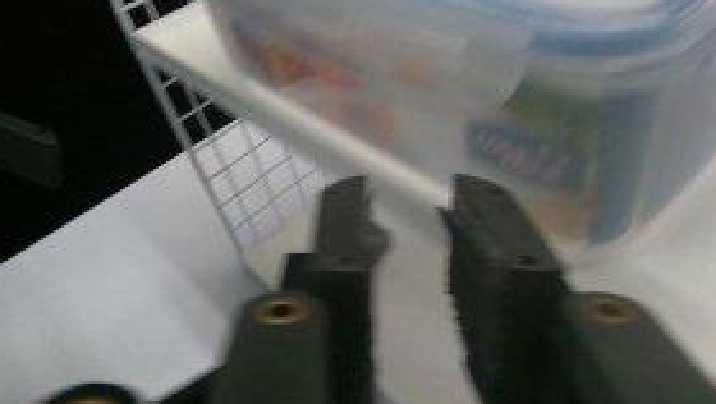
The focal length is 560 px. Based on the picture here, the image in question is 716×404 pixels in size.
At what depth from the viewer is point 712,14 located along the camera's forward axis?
98mm

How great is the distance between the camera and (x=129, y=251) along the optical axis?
1.600 feet

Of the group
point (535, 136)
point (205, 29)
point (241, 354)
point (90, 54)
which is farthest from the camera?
point (90, 54)

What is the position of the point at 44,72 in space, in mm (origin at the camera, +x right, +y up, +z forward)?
(-503, 208, 888)

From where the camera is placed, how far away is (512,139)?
0.124 meters

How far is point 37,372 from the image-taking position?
0.414m

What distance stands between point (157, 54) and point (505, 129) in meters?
0.234

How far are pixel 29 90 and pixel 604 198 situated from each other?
981 mm

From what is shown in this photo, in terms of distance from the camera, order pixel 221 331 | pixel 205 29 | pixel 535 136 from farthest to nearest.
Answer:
pixel 221 331 → pixel 205 29 → pixel 535 136

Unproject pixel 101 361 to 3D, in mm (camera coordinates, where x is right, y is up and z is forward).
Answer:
(-187, -116, 407)

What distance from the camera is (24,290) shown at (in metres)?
0.481

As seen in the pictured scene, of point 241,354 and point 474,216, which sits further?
point 474,216

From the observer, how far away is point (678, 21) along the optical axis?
0.093 m

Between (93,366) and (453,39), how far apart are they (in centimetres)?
39.2

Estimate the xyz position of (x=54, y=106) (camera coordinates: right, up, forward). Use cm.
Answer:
(-50.4, 16.0, 92.2)

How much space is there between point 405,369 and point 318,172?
215 millimetres

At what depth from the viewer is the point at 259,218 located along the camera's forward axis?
476 mm

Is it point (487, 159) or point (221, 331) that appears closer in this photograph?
point (487, 159)

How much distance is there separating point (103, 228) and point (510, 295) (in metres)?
0.511

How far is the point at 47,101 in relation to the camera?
912mm

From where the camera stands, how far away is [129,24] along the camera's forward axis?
1.050ft

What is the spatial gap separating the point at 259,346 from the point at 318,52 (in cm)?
11.6
